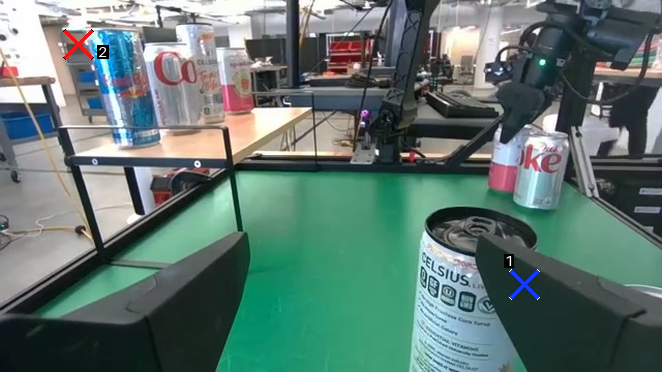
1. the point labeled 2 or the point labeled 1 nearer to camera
The point labeled 1.
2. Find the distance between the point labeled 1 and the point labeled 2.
629.6 cm.
